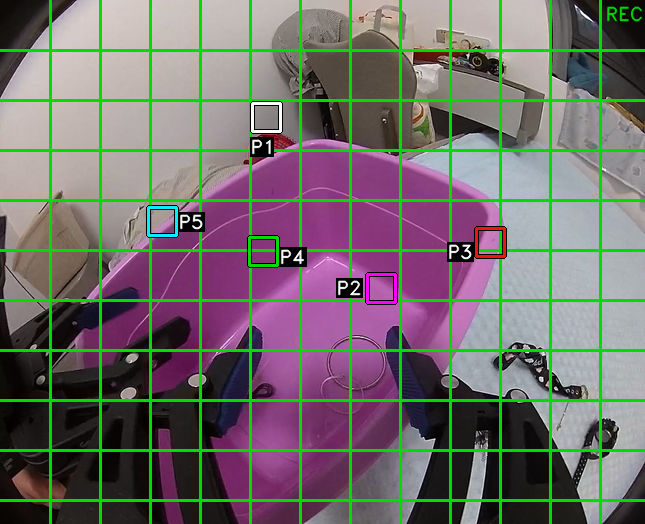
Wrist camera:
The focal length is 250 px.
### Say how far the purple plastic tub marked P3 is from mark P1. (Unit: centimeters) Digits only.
121.8

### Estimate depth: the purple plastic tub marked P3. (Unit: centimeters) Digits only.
14.9

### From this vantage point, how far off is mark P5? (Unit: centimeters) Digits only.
73.1

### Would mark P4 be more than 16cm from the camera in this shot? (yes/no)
Yes.

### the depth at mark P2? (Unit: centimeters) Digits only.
34.8

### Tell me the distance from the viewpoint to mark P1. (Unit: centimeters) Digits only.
101.8

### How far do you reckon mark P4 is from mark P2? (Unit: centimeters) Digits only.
17.1

